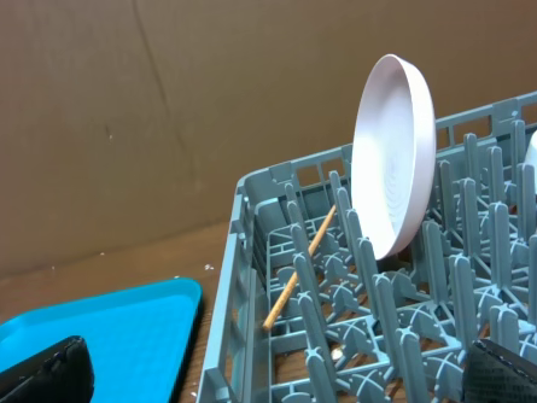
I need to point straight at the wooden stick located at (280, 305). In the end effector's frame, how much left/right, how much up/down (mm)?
right: 2 mm / down: 145 mm

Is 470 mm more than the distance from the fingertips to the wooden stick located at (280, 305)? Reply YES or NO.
YES

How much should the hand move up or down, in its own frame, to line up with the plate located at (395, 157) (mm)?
down: 37 mm

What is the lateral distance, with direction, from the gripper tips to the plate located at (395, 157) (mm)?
right: 115 mm

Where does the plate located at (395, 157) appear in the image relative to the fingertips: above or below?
above

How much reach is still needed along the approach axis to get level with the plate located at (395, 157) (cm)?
30.4 cm

